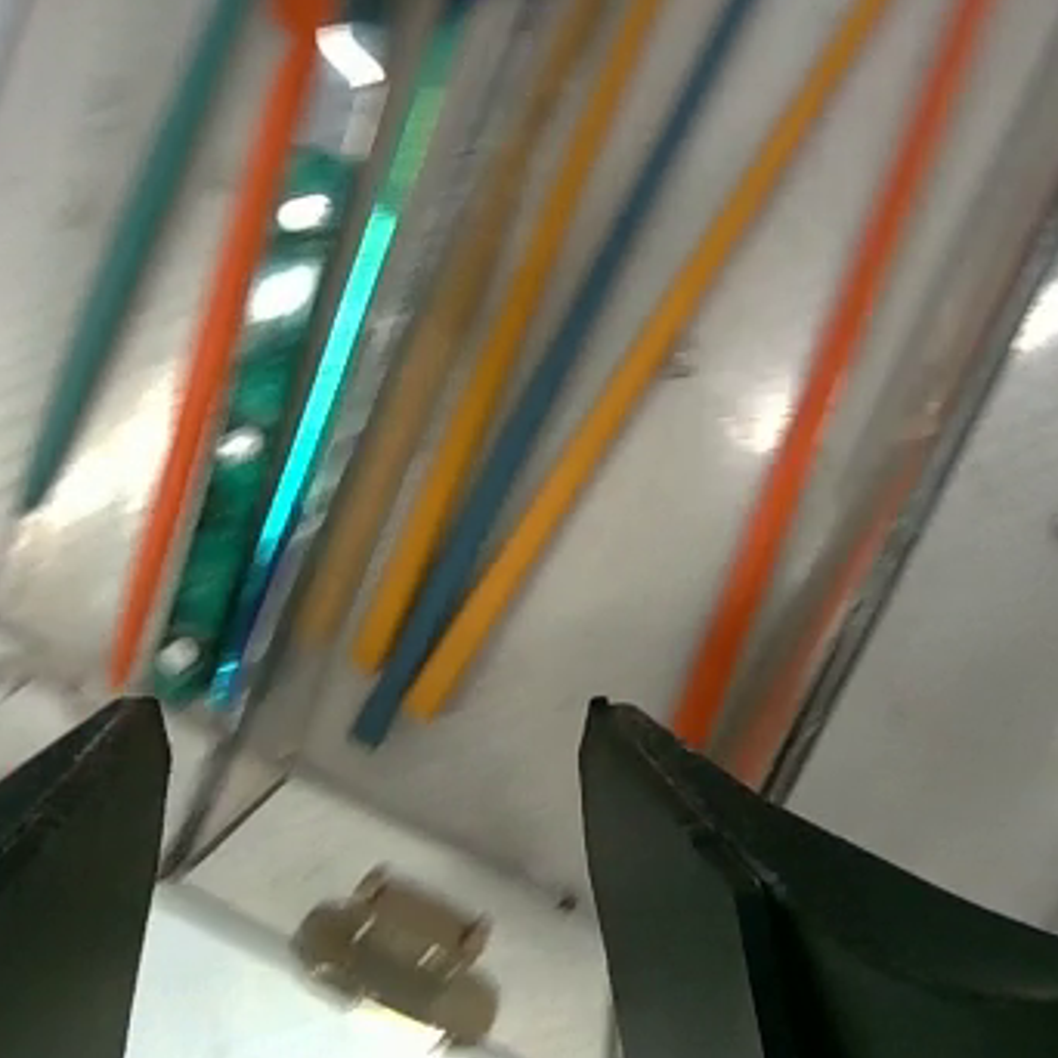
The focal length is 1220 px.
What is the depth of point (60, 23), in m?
0.252
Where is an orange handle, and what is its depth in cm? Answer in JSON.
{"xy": [218, 348], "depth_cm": 24.1}
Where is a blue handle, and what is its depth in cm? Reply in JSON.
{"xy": [536, 409], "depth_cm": 23.3}
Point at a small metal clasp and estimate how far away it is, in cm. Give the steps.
Pixel: (409, 941)
Opposite edges: (313, 908), (495, 992)
Size in pixels = √((495 - 313)² + (992 - 908)²) = 200 px
Real size ≈ 3.5 cm
Distance from the camera = focal length × real size / size in pixels = 1220 × 3.5 / 200 = 21.4 cm
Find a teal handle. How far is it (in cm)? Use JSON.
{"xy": [146, 224], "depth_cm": 24.6}
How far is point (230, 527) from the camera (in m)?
0.244
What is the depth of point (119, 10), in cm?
24.8
